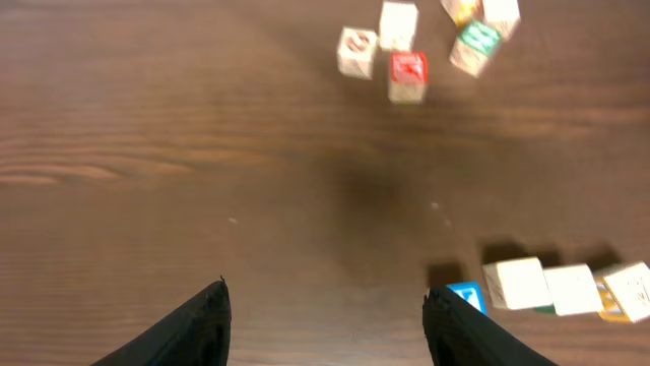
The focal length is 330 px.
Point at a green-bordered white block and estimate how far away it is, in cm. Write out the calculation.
Pixel: (477, 44)
Edges: (457, 37), (491, 56)
Apparent span = sqrt((491 - 457)^2 + (56 - 37)^2) = 39 px
Actual span ≈ 3.4 cm
Distance = focal length * actual span / apparent span = 330 * 3.4 / 39 = 28.8 cm
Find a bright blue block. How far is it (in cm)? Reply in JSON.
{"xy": [468, 286], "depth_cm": 22.6}
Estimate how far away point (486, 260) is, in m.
0.26
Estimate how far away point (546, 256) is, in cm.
25.6
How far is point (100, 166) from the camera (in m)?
0.32
